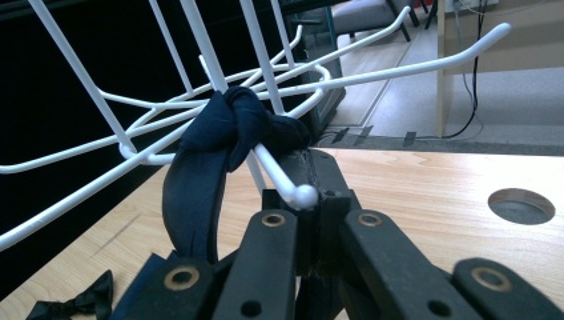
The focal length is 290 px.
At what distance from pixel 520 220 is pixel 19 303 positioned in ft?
1.899

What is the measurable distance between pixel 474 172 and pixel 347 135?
4.670 feet

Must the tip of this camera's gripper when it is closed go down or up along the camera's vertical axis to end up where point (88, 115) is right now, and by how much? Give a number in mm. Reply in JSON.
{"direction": "up", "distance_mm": 160}

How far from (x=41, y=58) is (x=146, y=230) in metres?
0.768

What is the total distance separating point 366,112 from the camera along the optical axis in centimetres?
190.6

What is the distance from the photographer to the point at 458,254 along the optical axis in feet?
0.825

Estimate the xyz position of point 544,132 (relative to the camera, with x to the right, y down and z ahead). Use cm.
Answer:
(117.8, -12.0, 128.4)

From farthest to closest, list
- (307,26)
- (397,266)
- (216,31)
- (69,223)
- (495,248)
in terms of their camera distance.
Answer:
(307,26) → (216,31) → (69,223) → (495,248) → (397,266)

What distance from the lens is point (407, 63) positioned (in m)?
2.391

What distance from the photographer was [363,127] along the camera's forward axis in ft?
5.774

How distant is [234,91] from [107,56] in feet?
3.847

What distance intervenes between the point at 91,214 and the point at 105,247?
773 millimetres

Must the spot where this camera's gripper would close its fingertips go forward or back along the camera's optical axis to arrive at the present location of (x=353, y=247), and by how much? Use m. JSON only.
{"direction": "back", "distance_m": 0.045}

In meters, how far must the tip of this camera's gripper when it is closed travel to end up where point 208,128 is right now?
0.043

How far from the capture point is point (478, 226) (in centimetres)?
27.1

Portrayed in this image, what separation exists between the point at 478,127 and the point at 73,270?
169.2 centimetres

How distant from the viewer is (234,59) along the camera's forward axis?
1346 mm

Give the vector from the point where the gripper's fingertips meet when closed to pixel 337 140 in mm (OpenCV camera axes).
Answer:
(323, -119, 1608)

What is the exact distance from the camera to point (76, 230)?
1.000m

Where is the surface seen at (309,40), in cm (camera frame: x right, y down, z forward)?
(15.1, -64.4, 156.6)

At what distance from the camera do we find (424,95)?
1.869 metres

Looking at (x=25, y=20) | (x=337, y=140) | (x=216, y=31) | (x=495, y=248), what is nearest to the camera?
(x=495, y=248)

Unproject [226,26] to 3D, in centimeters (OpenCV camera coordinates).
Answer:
(-23.6, -57.8, 124.9)

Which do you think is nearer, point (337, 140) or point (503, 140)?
point (503, 140)

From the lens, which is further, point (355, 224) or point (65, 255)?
point (65, 255)

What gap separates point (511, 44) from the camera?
3.583 feet

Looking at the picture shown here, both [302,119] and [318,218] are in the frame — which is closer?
[318,218]
